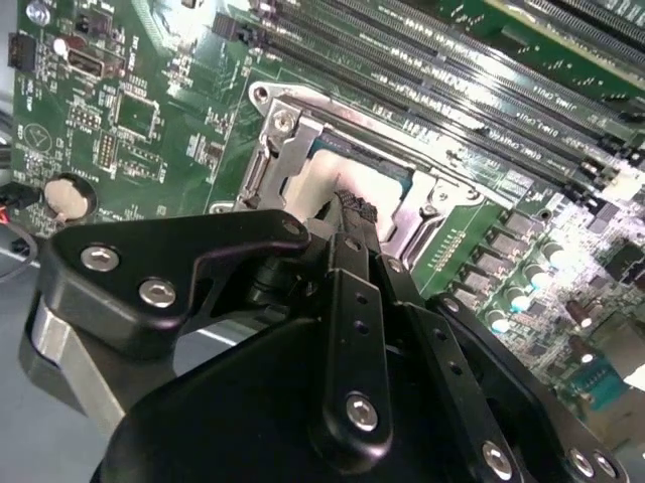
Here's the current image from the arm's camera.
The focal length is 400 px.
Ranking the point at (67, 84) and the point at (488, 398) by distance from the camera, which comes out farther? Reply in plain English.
I'd go with the point at (67, 84).
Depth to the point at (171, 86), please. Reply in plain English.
Somewhere near 15.6 centimetres.
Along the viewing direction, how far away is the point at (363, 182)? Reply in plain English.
It's 15.9 centimetres away.
